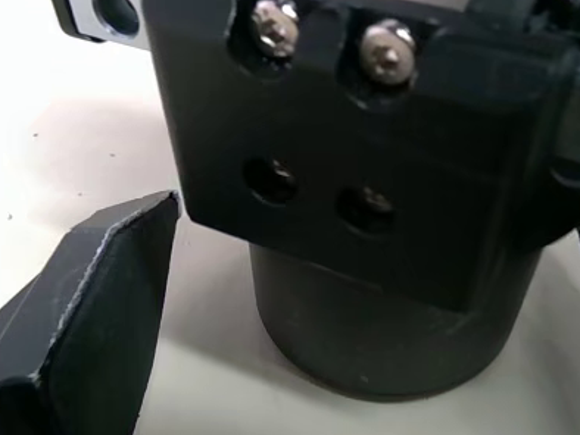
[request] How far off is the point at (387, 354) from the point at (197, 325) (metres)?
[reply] 0.035
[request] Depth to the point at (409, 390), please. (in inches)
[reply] 3.6
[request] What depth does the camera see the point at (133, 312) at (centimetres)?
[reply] 8.0
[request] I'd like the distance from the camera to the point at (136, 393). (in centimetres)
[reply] 8.1
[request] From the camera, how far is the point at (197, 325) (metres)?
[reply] 0.103
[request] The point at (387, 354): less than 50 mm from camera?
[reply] no
